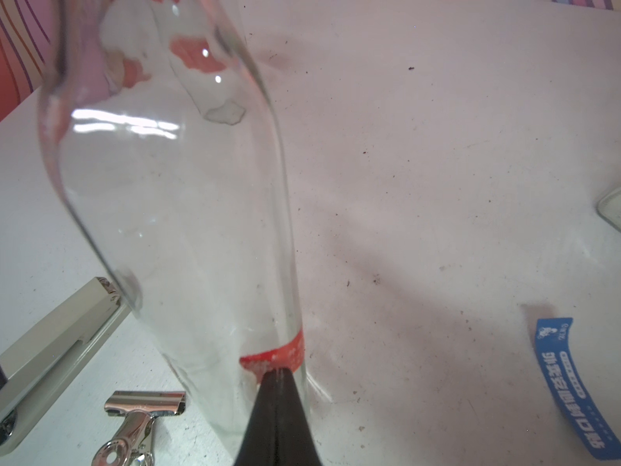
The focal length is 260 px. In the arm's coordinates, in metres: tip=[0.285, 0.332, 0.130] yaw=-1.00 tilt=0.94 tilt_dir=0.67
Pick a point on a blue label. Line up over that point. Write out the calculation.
Blue label: pixel (570, 395)
Going straight down, the gripper lands at: (303, 379)
Error right in the image ≈ 0.173 m
Error up in the image ≈ -0.006 m
Image right, in the arm's axes = (cos(yaw), sin(yaw)) = (cos(-1.00), sin(-1.00)) = (0.540, -0.841)
Image up, in the arm's axes = (-sin(yaw), cos(yaw)) = (0.841, 0.540)
Move = error right · image right + error up · image up = 0.173 · (0.540, -0.841) + (-0.006) · (0.841, 0.540) = (0.088, -0.149) m
Goal = tip + move = (0.285, 0.332) + (0.088, -0.149) = (0.373, 0.183) m
Length of the move = √(0.088² + (-0.149)²) = 0.173 m
Lined up before moving (within 0.02 m)? 0.173 ≥ 0.02, so no
